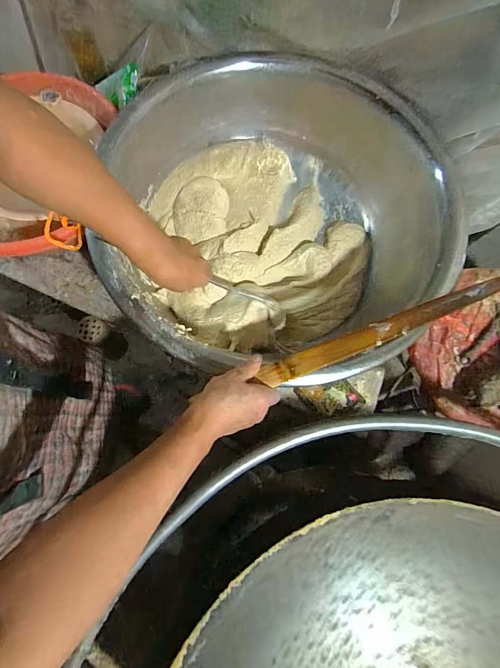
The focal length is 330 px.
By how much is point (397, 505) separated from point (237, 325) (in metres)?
0.309

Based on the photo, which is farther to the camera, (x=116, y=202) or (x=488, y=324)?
(x=488, y=324)

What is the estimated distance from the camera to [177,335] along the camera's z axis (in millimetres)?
461

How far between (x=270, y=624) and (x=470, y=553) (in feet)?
0.758

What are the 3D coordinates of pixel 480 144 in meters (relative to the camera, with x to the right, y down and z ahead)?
(0.375, -0.316, 0.548)

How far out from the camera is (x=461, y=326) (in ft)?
2.054

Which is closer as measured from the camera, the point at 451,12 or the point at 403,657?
the point at 403,657

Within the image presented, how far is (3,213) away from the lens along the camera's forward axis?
1.735ft

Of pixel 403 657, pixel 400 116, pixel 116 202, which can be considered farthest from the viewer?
pixel 400 116

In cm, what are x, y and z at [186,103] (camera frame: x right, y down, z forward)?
(-13.1, -47.0, 60.9)

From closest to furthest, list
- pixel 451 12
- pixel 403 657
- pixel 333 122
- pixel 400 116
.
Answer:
1. pixel 403 657
2. pixel 451 12
3. pixel 400 116
4. pixel 333 122

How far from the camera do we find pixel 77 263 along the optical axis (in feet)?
2.091

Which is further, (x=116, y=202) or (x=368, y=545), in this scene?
(x=368, y=545)

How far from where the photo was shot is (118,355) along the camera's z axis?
1.219m

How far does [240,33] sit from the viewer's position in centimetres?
57.0

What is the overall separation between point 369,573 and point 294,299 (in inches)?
15.72

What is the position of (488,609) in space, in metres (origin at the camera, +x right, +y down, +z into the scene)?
(0.244, 0.280, 0.420)

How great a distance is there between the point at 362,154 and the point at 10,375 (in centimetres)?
72.5

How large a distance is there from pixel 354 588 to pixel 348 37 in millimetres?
800

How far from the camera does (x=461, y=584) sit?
0.420m

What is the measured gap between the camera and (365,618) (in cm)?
39.8

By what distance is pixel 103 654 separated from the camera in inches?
15.10

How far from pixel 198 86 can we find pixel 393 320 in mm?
557
